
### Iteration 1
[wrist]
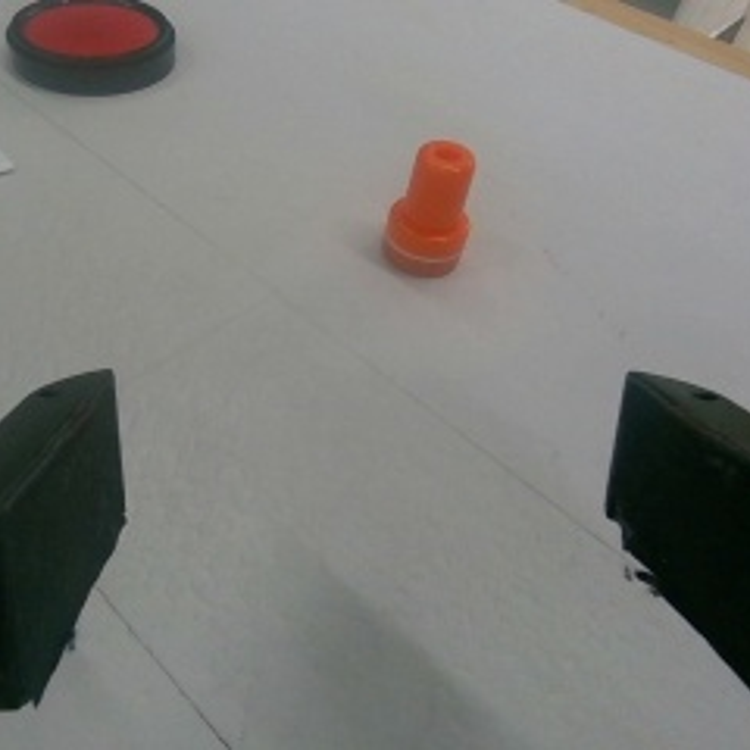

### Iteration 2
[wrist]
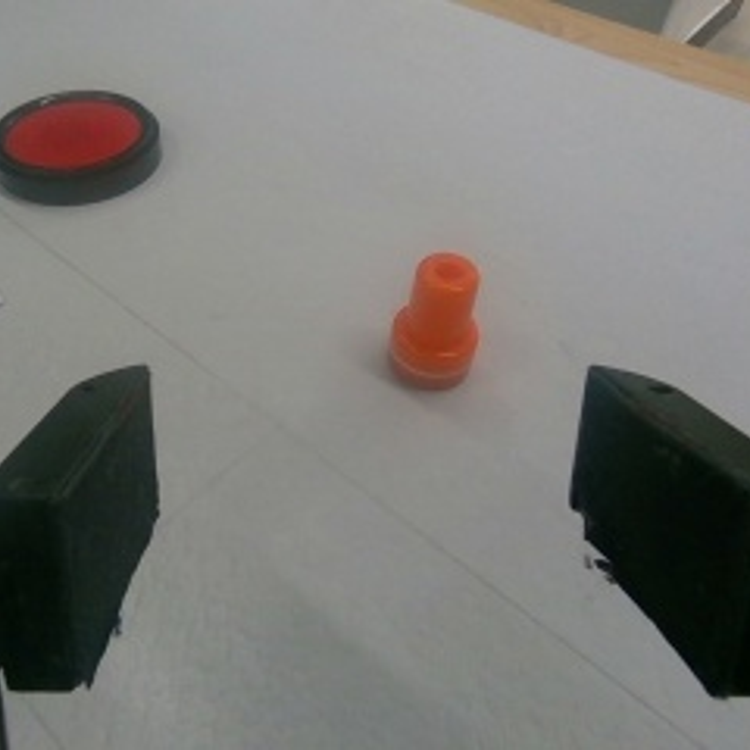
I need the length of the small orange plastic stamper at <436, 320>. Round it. about 4 cm
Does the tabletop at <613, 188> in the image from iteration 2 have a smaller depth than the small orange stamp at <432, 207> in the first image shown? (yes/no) no
